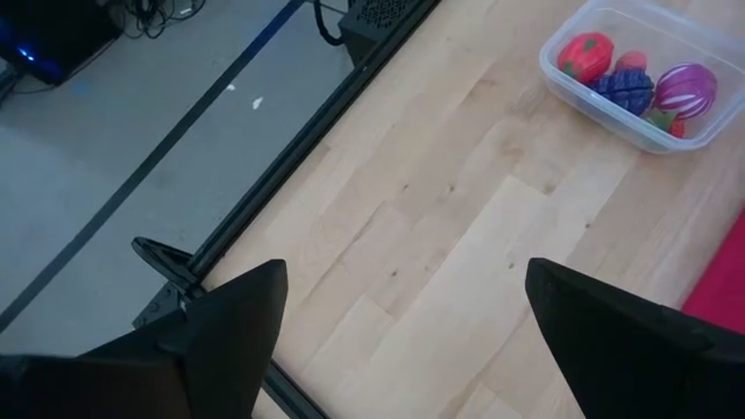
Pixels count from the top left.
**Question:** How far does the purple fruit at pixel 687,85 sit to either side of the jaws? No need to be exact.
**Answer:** 28 cm to the right or so.

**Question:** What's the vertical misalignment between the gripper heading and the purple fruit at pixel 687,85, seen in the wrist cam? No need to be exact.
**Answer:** Move 5 cm up.

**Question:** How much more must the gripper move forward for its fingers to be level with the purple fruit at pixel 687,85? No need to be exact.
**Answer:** Approx. 27 cm.

